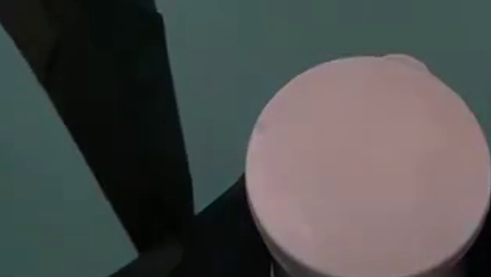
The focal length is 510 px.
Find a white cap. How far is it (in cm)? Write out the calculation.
Location: (369, 165)
Endpoints: (265, 236), (490, 164)
Apparent span = sqrt((490 - 265)^2 + (236 - 164)^2) = 236 px
Actual span ≈ 3.7 cm
Depth = focal length * actual span / apparent span = 510 * 3.7 / 236 = 8.0 cm
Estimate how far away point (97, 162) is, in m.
0.08
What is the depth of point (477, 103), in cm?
18.2
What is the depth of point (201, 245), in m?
0.07
